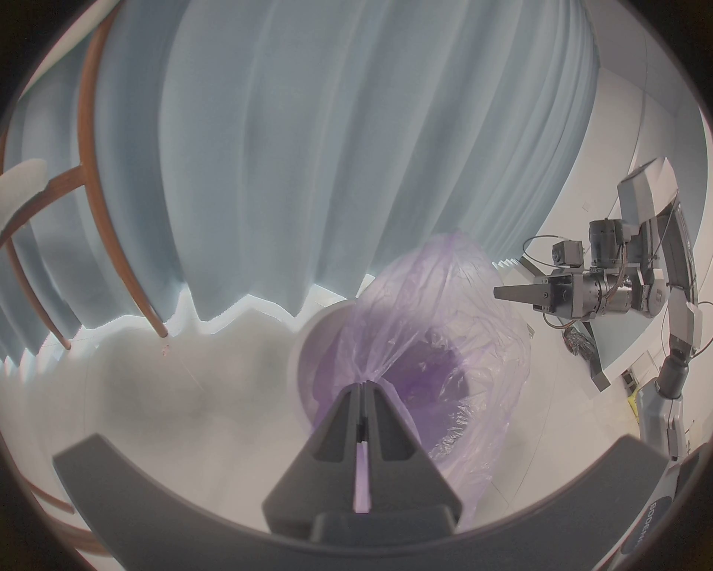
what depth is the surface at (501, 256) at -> The surface at (501, 256) sits about 121.6 cm away.
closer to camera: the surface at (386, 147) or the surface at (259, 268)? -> The surface at (386, 147).
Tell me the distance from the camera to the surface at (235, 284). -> Approximately 42.8 cm.
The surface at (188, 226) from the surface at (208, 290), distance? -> About 15.8 cm, straight-line.
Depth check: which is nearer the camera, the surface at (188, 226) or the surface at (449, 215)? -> Closer: the surface at (188, 226)
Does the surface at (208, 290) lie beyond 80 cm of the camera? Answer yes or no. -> No.
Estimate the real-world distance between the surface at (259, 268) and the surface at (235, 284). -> Estimated: 7.7 cm.
